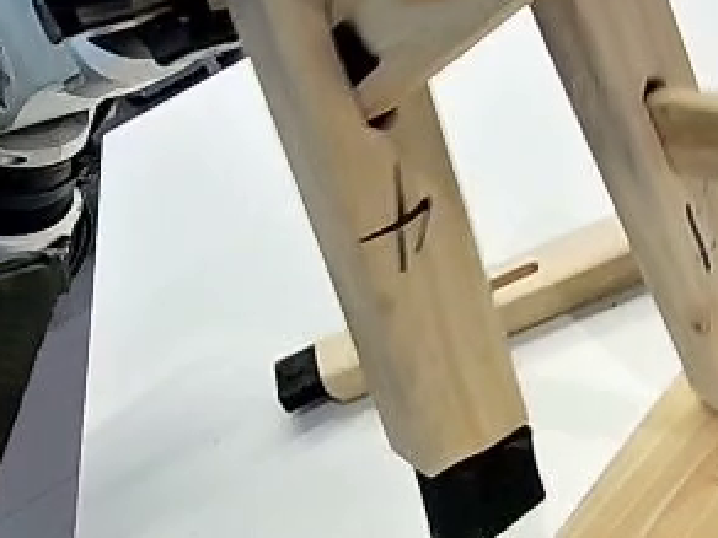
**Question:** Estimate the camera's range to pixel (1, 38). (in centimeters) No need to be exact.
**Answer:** Roughly 29 centimeters from the viewpoint.

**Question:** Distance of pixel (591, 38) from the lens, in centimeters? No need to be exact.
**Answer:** Close to 19 centimeters.

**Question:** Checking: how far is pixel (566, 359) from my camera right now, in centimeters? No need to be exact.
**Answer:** I'd estimate 34 centimeters.

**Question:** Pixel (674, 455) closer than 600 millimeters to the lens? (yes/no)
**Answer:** yes

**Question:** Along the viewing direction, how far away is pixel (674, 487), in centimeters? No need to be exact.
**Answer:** Maybe 25 centimeters.

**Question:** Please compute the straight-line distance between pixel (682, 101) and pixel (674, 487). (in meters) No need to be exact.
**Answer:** I get 0.13 meters.

